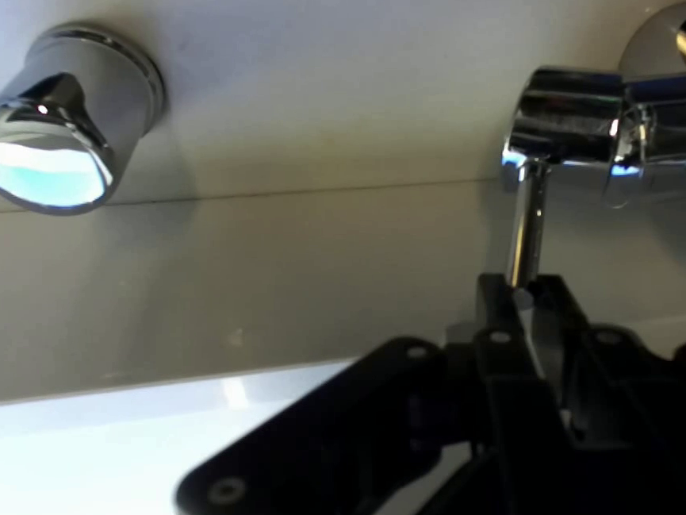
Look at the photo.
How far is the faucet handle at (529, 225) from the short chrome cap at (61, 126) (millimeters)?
roughly 144 millimeters
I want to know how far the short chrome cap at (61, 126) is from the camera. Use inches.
It's roughly 6.9 inches from the lens.
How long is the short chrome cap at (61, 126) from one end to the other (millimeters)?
That's around 70 millimeters.
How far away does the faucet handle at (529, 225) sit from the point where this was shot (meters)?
About 0.181 meters.
